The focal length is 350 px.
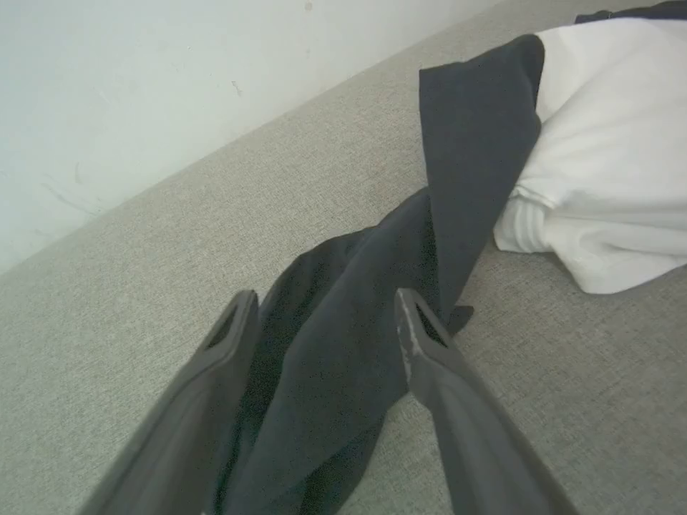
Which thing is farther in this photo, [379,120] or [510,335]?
[379,120]

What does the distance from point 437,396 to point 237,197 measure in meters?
0.242

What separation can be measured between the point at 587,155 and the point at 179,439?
17.2 centimetres

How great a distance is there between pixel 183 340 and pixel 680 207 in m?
0.240

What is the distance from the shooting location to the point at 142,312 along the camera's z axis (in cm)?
22.4

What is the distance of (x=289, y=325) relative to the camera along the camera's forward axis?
180 millimetres

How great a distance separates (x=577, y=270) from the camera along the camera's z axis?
0.499ft

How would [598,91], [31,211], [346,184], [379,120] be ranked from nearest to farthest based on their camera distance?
[598,91] → [346,184] → [379,120] → [31,211]

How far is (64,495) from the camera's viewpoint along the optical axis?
165 mm

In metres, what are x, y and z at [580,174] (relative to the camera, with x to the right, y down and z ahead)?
(0.096, -0.034, 0.142)

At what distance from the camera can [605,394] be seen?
0.461 feet

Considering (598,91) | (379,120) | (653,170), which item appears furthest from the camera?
(379,120)

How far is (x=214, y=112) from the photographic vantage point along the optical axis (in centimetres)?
46.1

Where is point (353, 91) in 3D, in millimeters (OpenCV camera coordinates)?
(10, -168, 353)

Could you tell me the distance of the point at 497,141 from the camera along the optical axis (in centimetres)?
16.1

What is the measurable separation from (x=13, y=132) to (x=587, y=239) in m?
0.542

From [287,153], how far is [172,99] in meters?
0.232

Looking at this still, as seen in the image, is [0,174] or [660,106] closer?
[660,106]

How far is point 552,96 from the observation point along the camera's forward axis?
0.174 m

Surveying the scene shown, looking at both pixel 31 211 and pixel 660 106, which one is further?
pixel 31 211

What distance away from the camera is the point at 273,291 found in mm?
193

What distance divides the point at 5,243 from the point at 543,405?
61.7 cm

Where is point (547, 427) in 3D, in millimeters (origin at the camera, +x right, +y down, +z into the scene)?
(80, 67, 139)
